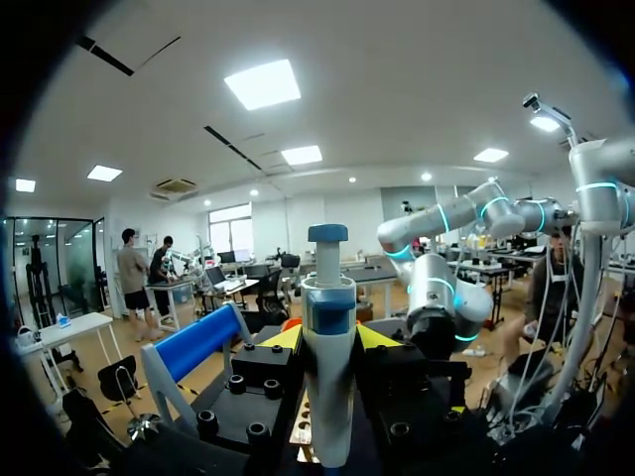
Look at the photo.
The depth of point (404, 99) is 1.8 meters.
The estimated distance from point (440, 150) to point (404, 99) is 1.8 meters.
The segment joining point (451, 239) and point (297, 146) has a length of 5.0 meters.
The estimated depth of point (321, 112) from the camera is 2.1 meters.
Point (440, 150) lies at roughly 3.2 meters from the camera.
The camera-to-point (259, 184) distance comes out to 4.3 meters.
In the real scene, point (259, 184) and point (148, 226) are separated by 3.0 meters, point to point.
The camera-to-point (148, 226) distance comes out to 3.6 meters.
